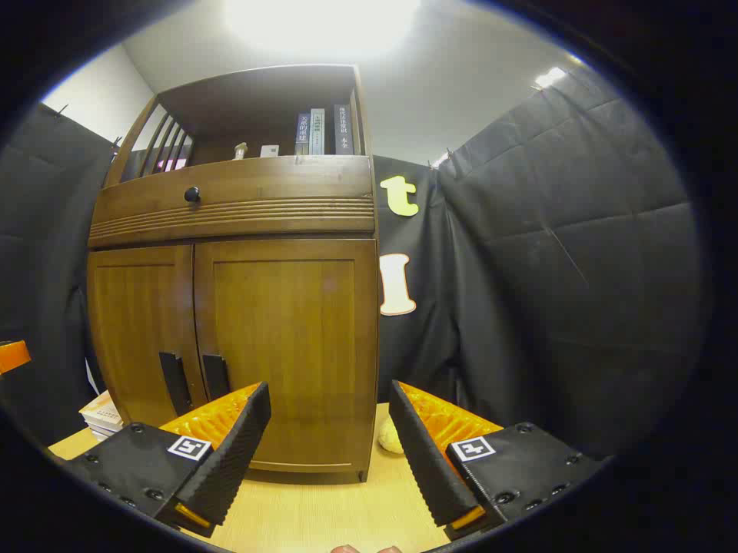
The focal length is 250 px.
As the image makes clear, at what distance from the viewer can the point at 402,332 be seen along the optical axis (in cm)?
106.8

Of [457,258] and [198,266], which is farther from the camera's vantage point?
[457,258]

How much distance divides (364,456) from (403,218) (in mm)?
1103

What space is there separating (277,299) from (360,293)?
0.11m

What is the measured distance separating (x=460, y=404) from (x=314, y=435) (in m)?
0.82

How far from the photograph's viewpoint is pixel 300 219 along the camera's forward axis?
322 millimetres

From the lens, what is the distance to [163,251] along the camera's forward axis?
27.8cm

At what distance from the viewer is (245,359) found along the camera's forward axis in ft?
0.98

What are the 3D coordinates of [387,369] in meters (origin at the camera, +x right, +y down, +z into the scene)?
(0.092, 0.467, 1.031)

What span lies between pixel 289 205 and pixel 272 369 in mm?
269

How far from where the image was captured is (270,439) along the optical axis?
0.987 ft

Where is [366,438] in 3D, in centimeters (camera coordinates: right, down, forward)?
(0.8, 30.4, 32.8)

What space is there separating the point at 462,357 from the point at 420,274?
46.8cm

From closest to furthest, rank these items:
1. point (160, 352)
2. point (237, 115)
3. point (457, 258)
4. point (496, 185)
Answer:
point (160, 352)
point (237, 115)
point (496, 185)
point (457, 258)

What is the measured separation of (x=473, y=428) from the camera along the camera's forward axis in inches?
3.33

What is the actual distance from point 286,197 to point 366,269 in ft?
0.54

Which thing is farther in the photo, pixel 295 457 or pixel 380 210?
pixel 380 210

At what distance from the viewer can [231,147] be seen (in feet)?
2.17

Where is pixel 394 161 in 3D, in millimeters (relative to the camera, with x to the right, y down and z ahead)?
(168, -737, 1259)

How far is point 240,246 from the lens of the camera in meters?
0.30

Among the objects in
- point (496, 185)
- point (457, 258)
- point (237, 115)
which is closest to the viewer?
point (237, 115)

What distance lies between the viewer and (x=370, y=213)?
1.096 feet

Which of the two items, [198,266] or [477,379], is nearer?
[198,266]
